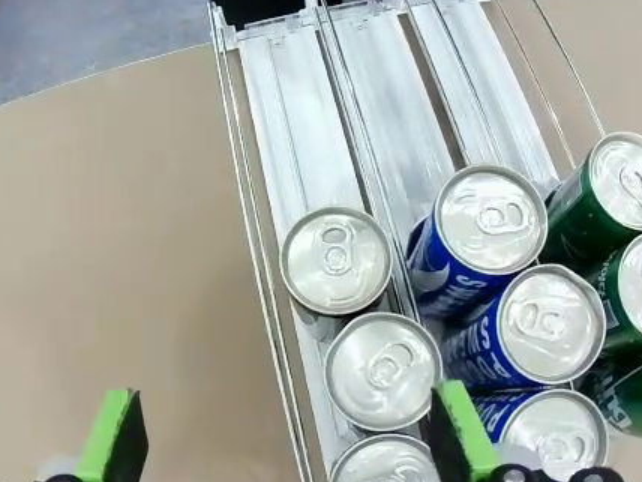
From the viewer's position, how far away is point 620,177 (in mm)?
233

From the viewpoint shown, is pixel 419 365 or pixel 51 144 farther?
pixel 51 144

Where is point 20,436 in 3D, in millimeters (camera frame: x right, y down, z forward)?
(-223, 148, 342)

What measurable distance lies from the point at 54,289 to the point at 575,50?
472 millimetres

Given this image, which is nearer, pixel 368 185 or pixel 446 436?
pixel 446 436

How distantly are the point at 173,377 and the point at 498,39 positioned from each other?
0.37 m

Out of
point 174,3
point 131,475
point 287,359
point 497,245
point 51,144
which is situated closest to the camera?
point 131,475

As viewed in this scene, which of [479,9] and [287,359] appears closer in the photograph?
[287,359]

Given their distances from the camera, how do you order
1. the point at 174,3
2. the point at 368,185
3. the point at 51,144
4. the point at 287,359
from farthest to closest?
the point at 174,3 > the point at 51,144 > the point at 368,185 > the point at 287,359

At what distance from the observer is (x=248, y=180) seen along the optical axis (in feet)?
1.28

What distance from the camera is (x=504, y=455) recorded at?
0.11m

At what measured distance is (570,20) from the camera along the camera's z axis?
0.43m

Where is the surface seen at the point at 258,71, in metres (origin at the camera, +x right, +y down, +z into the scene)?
(-0.049, -0.135, 0.413)

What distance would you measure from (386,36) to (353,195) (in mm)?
143

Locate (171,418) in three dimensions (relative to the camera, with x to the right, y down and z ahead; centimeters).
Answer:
(-10.1, 12.2, 34.6)

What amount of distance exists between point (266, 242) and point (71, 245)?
0.501ft

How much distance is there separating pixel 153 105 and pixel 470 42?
0.870 ft

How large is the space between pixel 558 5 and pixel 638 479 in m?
0.40

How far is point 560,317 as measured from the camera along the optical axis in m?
0.21

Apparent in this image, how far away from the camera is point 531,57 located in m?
0.41

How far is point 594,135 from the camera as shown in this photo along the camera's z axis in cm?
39.1

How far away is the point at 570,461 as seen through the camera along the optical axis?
7.79 inches

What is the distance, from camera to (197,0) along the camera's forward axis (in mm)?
1536
